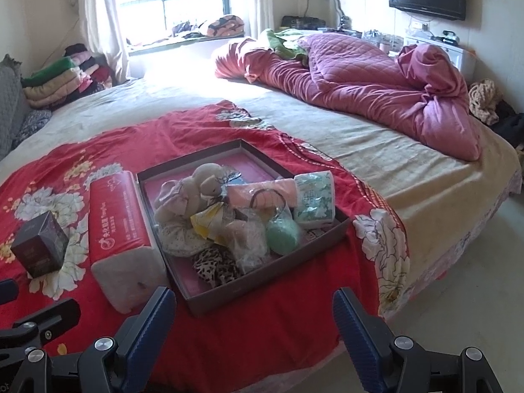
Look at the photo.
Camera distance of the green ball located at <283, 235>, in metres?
0.289 m.
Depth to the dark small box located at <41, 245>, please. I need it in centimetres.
29.5 cm.
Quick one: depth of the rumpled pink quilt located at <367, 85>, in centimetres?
68.5 cm.
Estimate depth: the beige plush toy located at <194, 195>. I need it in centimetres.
30.9 cm.
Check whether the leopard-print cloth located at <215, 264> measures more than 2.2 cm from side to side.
Yes.
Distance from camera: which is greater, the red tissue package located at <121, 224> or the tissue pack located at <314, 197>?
The tissue pack.
